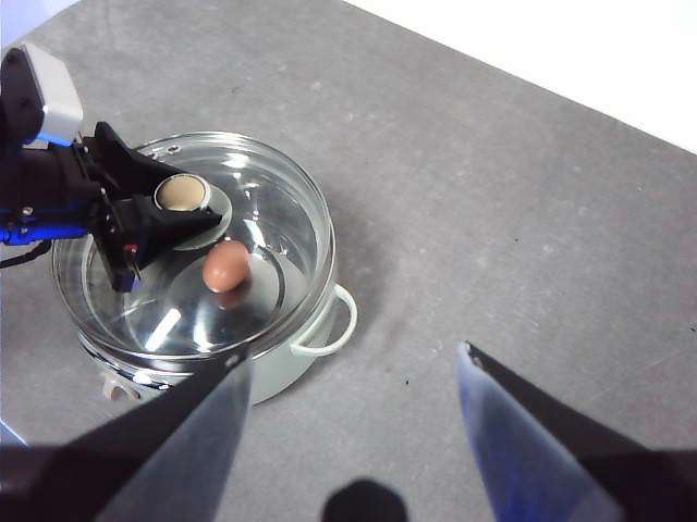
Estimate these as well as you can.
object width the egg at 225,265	4.4 centimeters
